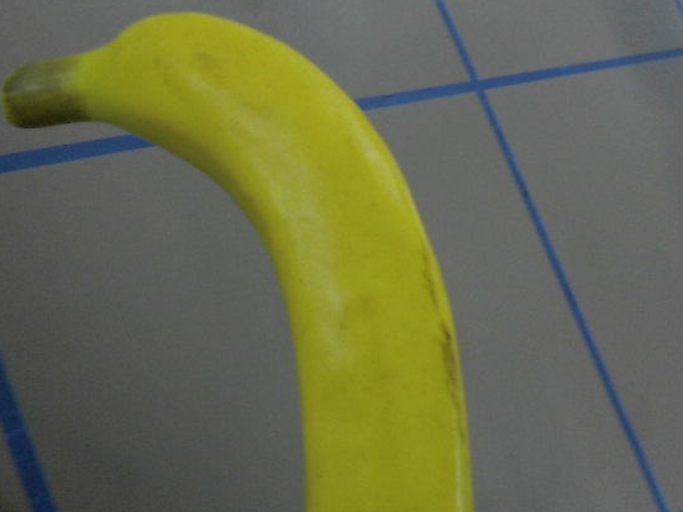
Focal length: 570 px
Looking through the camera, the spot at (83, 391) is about 11.7 inches away.
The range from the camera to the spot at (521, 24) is 21.2 inches.
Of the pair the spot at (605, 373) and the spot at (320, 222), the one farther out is the spot at (605, 373).
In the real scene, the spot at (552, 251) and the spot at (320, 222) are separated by 15.7 inches, point to point.
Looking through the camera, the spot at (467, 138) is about 18.4 inches away.
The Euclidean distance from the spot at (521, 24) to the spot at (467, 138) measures 6.2 inches.
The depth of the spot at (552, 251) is 18.9 inches.
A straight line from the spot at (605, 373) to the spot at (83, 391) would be 15.5 inches long.
